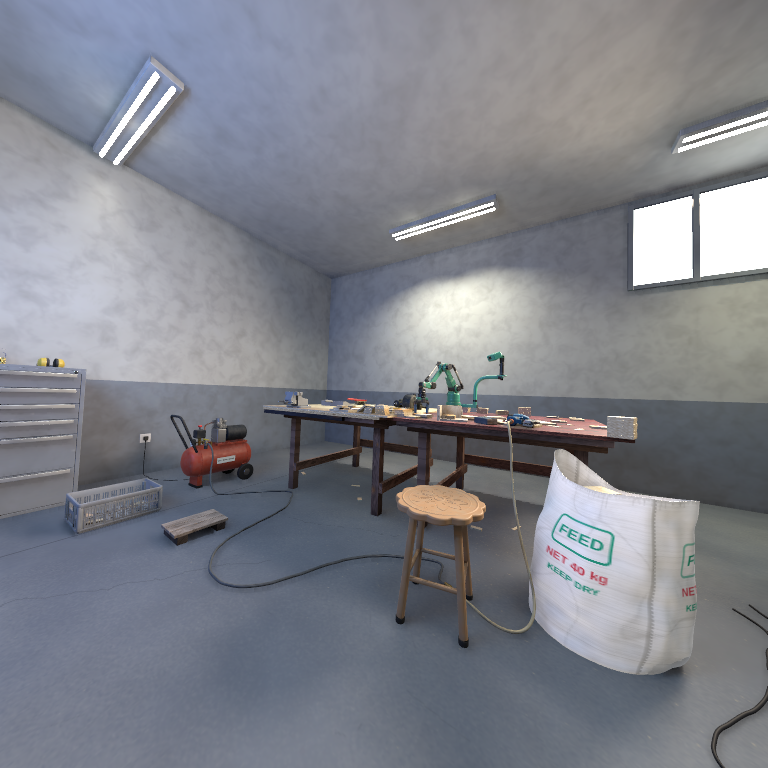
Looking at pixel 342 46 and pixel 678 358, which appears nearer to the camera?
pixel 342 46

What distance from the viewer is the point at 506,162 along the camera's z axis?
2.333 meters

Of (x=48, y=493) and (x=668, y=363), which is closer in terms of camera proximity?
(x=48, y=493)

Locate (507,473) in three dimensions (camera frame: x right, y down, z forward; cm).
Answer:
(142.1, 103.0, 310.7)

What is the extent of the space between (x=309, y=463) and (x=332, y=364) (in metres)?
2.517

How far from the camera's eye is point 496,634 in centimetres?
98.8

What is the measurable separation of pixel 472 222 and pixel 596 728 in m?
3.739

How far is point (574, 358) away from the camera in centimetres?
291.8

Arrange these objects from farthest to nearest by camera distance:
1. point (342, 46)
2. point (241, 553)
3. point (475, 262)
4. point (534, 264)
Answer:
1. point (475, 262)
2. point (534, 264)
3. point (342, 46)
4. point (241, 553)

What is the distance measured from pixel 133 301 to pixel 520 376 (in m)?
4.100

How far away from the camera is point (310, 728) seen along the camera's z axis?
2.274ft

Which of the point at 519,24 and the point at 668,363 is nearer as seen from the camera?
the point at 519,24

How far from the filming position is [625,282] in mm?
2727

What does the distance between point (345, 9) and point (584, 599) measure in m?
2.903

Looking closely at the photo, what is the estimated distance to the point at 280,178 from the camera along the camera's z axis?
2597 mm

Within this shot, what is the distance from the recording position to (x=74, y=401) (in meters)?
1.941

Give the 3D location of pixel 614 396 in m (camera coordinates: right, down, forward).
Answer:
(2.329, 0.126, 2.728)

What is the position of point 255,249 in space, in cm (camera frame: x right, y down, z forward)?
(-172.2, -180.2, 361.7)

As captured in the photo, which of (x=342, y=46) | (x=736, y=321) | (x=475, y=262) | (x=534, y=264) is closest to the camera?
(x=342, y=46)

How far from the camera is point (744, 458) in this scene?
2.267 meters

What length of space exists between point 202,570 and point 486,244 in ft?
13.394

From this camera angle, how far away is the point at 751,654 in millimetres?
944

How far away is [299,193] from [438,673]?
3.619 meters
